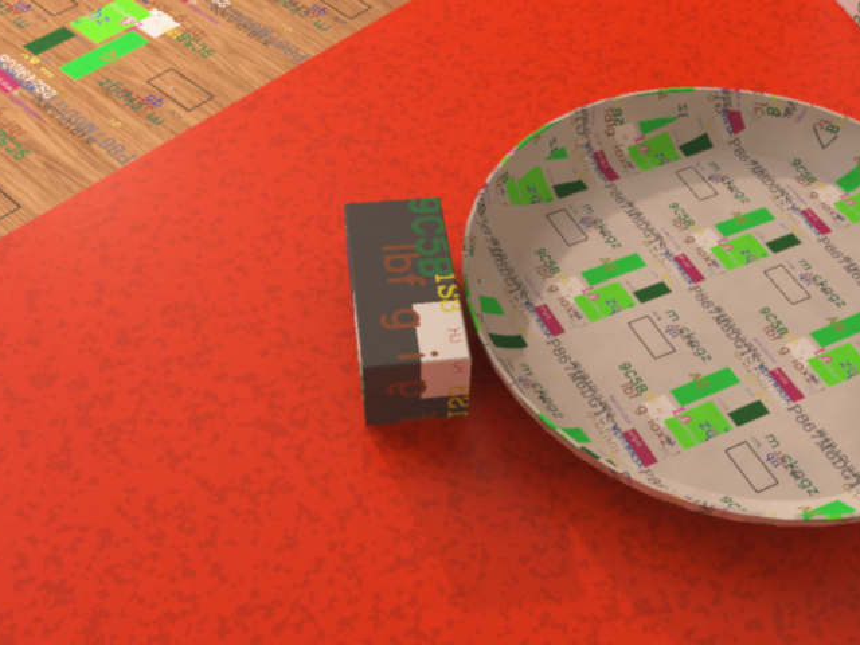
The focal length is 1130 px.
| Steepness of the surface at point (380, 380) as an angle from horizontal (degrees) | 90 |
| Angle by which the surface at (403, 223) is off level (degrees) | 0 |
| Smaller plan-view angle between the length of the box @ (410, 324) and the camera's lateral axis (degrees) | 83 |
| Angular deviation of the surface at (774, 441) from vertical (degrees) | 90 |
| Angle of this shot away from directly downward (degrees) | 40 |
